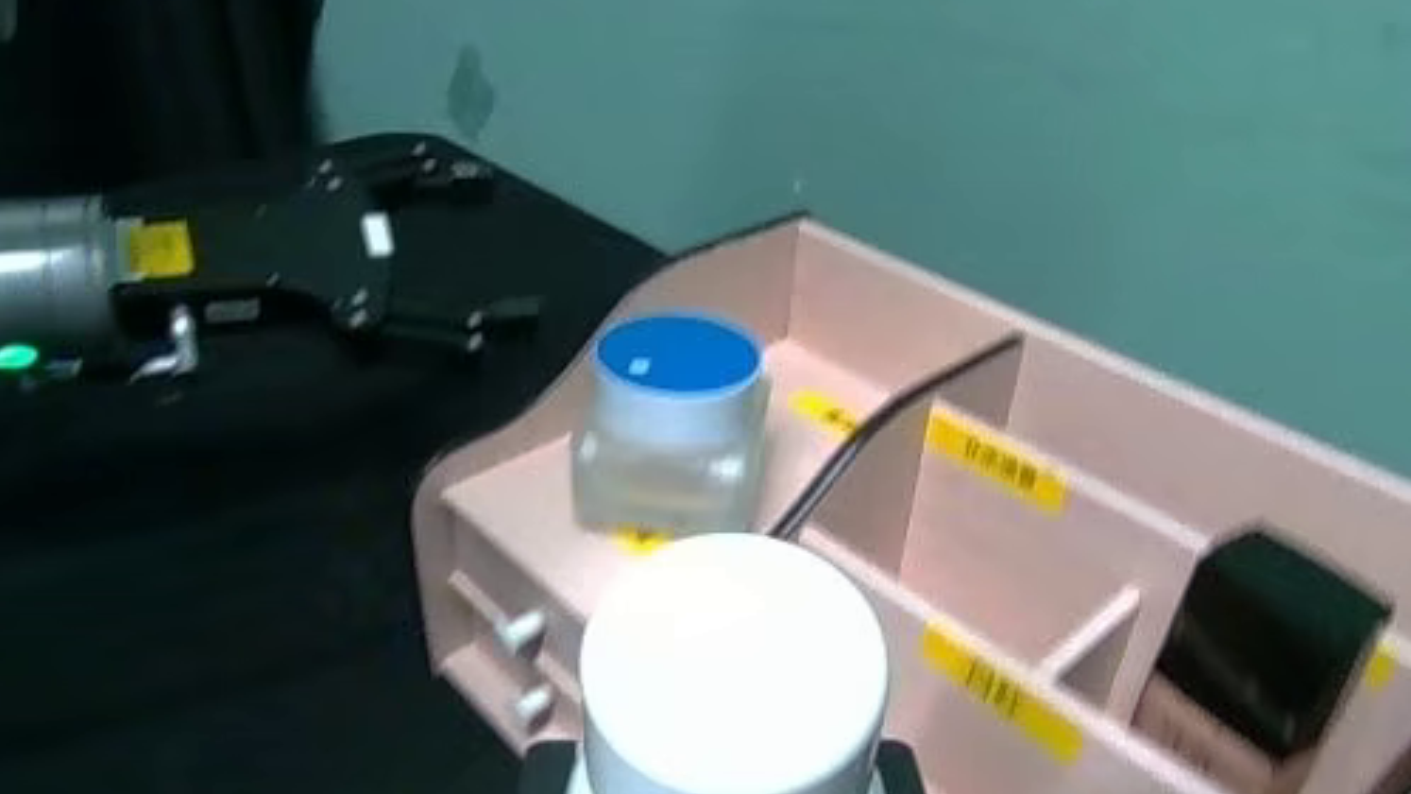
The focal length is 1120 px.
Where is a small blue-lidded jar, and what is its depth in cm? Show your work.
Position in the image: (670, 438)
Opposite edges: (662, 531), (678, 313)
Apparent span = sqrt((678 - 662)**2 + (531 - 313)**2) = 219 px
Real span ~ 7.1 cm
Depth = focal length * real span / apparent span = 1120 * 7.1 / 219 = 36.3 cm
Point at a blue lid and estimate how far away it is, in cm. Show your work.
Position in the image: (664, 353)
Opposite edges: (596, 353), (757, 353)
Apparent span = 757 - 596 = 161 px
Real span ~ 5.1 cm
Depth = focal length * real span / apparent span = 1120 * 5.1 / 161 = 35.5 cm
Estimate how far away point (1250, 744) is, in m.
0.267
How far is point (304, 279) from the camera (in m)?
0.403
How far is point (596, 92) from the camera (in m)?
0.744
